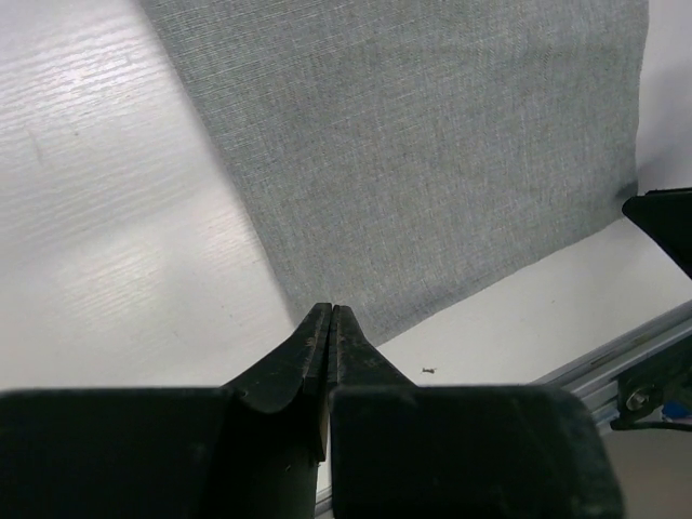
How far is pixel (44, 290) beyond pixel (381, 460) as seen from the camera? Reply in plain English.
Pixel (44, 290) sits 18.2cm further back.
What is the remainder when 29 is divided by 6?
5
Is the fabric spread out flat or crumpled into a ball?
Spread out flat
Between pixel (136, 23) and the cloth at (433, 142), how far is it? Reply in plain English.
Close to 15.6cm.
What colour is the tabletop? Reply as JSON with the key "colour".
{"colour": "white"}
Let me know the depth of the cloth at (433, 142). Reply in plain English.
24.1cm.
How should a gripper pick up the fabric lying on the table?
Pinch an edge or corner
How far from the camera would you say pixel (23, 123) is? Reply in plain English.
That's 18.2cm.
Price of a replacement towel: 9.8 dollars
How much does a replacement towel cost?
A replacement towel costs 9.8 dollars.
